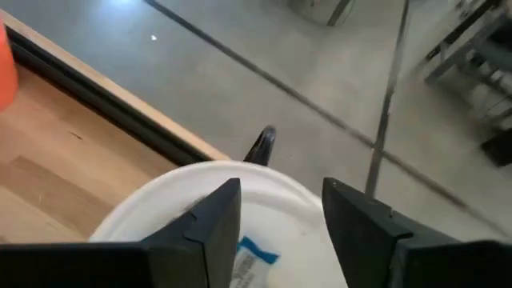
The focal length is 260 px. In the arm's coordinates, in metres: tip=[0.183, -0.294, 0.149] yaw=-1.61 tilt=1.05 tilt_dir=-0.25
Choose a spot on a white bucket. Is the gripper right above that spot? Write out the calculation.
White bucket: pixel (283, 222)
Going straight down, the gripper lands at: (211, 267)
Error right in the image ≈ 0.028 m
Error up in the image ≈ 0.011 m
Image right, in the arm's axes = (cos(yaw), sin(yaw)) = (cos(-1.61), sin(-1.61)) = (-0.039, -0.999)
Image up, in the arm's axes = (-sin(yaw), cos(yaw)) = (0.999, -0.039)
Move = error right × image right + error up × image up = 0.028 × (-0.039, -0.999) + 0.011 × (0.999, -0.039) = (0.010, -0.028) m
New position = tip + move = (0.183, -0.294) + (0.010, -0.028) = (0.193, -0.322) m
Length of the move = √(0.010² + (-0.028)²) = 0.030 m
Lined up (within 0.02 m)? 0.030 ≥ 0.02, so no
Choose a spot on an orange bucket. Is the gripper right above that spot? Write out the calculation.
Orange bucket: pixel (8, 68)
Going straight down, the gripper lands at: (211, 267)
Error right in the image ≈ -0.204 m
Error up in the image ≈ 0.135 m
Image right, in the arm's axes = (cos(yaw), sin(yaw)) = (cos(-1.61), sin(-1.61)) = (-0.039, -0.999)
Image up, in the arm's axes = (-sin(yaw), cos(yaw)) = (0.999, -0.039)
Move = error right × image right + error up × image up = -0.204 × (-0.039, -0.999) + 0.135 × (0.999, -0.039) = (0.143, 0.199) m
New position = tip + move = (0.183, -0.294) + (0.143, 0.199) = (0.326, -0.095) m
Length of the move = √(0.143² + 0.199²) = 0.245 m
Lined up (within 0.02 m)? 0.245 ≥ 0.02, so no
